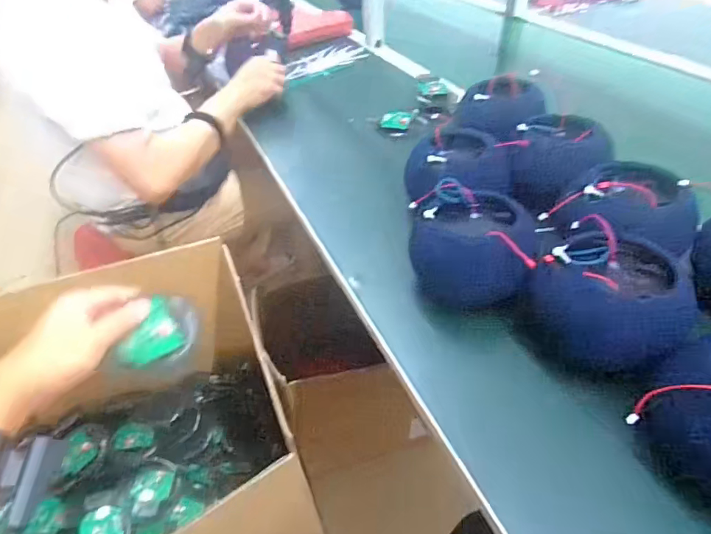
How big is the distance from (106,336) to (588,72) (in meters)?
1.191

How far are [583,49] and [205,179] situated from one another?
3.084 ft

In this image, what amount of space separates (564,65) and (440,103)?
0.501 m

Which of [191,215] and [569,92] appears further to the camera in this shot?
[569,92]

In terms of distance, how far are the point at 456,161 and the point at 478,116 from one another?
116 millimetres

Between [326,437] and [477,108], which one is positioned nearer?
[477,108]

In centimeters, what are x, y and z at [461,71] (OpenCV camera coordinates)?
(24.9, -46.6, 110.0)

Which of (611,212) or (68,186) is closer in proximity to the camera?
(611,212)

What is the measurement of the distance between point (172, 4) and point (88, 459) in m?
1.419

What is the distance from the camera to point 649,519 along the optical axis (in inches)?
17.12

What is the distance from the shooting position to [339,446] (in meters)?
1.158

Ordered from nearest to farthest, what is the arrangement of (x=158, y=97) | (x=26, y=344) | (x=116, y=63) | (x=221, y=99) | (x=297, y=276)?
1. (x=26, y=344)
2. (x=221, y=99)
3. (x=116, y=63)
4. (x=158, y=97)
5. (x=297, y=276)

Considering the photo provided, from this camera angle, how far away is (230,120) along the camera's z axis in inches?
33.05

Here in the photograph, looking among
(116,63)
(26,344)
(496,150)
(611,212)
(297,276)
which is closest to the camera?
(26,344)

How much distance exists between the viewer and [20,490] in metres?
0.340

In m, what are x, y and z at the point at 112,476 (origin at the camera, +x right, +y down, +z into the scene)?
(-0.415, 0.358, 0.738)

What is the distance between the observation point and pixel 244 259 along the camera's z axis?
1.608 m

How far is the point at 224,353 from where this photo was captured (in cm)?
87.4

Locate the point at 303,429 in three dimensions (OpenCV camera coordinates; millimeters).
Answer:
(-142, 438, 1205)

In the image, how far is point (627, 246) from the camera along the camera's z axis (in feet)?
1.487

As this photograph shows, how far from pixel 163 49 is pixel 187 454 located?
89.5 centimetres

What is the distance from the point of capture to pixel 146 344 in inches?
17.38

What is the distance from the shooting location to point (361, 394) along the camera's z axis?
115.6 cm
